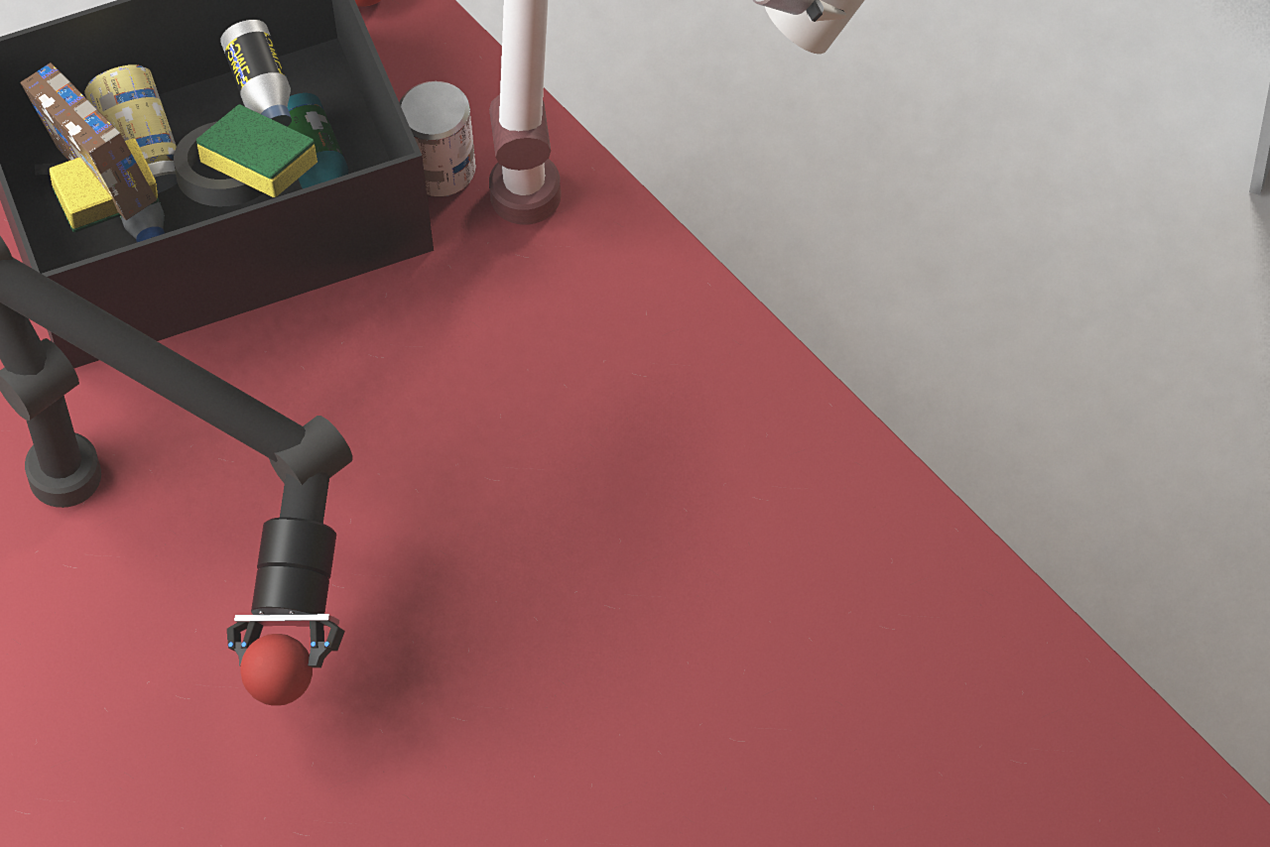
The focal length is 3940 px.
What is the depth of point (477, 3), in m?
5.009
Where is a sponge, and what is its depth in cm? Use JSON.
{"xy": [257, 151], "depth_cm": 393.8}
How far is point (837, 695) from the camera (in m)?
3.780
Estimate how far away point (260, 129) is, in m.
3.962
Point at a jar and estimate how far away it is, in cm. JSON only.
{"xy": [137, 116], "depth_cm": 400.1}
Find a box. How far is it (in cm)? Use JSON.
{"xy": [88, 139], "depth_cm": 388.6}
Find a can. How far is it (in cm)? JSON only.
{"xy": [442, 135], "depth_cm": 400.3}
